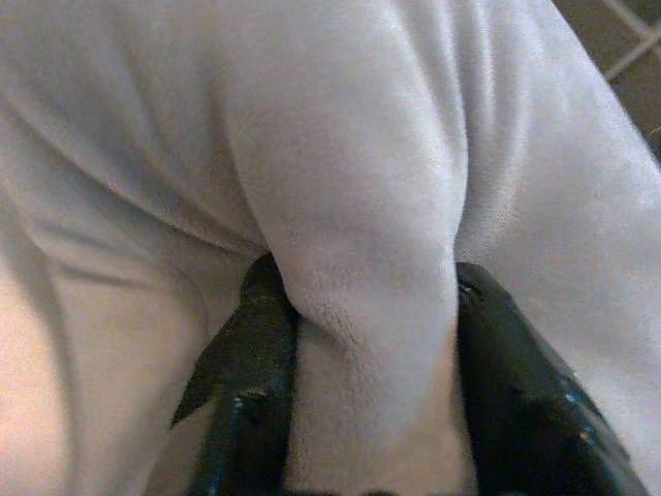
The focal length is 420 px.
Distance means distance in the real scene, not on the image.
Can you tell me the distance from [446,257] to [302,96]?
3.5cm

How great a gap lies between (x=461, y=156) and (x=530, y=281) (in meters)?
0.040

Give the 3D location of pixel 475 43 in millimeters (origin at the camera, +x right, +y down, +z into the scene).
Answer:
(29, -42, 85)

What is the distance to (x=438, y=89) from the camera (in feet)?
0.249

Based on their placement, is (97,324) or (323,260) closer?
(323,260)

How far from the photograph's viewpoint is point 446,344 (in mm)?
70

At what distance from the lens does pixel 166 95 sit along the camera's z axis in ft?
0.233

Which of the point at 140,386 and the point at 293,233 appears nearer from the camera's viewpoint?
the point at 293,233

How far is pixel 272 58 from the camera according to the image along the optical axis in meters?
0.063

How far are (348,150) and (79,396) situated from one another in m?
0.082

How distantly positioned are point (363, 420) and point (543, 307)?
5.9 cm

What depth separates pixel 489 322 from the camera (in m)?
0.071

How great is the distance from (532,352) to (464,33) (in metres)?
0.062

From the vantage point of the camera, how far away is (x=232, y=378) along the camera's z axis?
6.0 centimetres

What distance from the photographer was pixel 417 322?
0.068 m

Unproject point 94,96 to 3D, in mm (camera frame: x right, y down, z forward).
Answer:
(-43, -28, 75)

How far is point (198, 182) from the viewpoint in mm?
81

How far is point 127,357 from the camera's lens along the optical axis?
0.323ft

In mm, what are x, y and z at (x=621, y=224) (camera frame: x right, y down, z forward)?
(69, -6, 101)

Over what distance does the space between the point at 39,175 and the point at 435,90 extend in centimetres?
8.5
